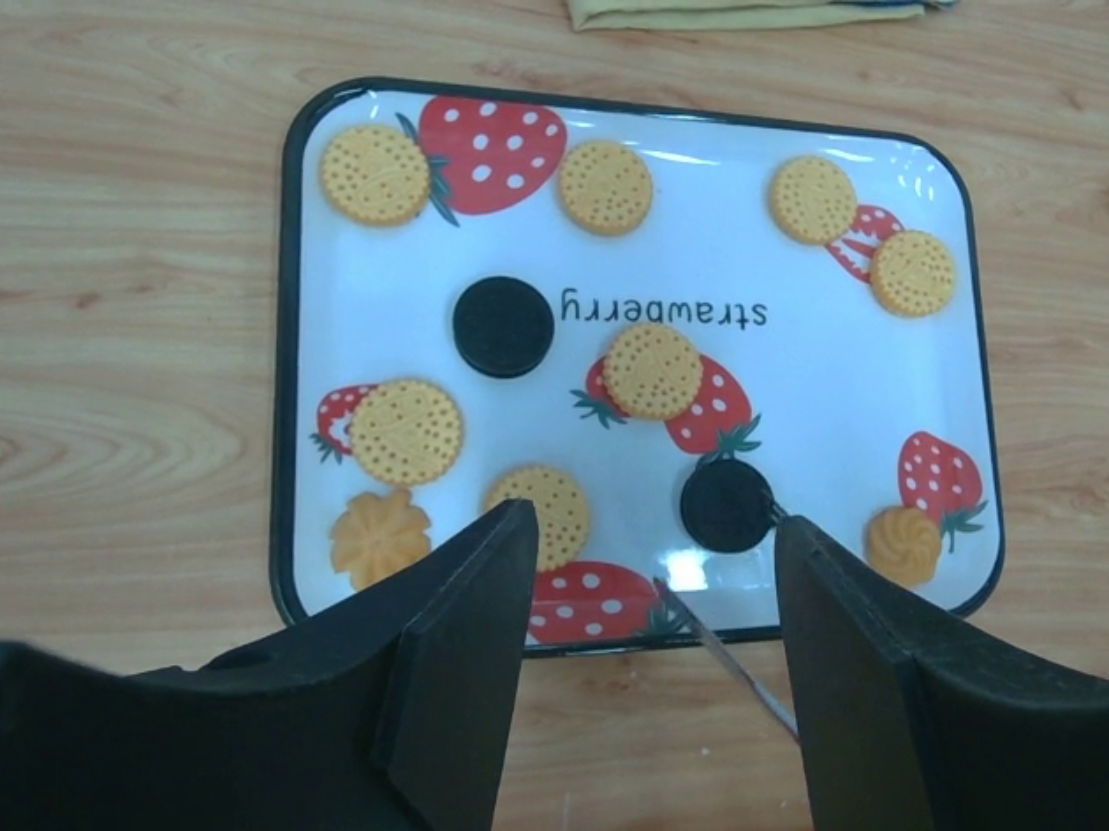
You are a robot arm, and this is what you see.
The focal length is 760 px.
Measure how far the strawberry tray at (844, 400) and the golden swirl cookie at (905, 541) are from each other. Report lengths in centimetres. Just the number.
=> 7.9
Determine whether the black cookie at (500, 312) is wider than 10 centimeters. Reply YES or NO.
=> NO.
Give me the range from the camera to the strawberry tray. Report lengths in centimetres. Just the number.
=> 40.1
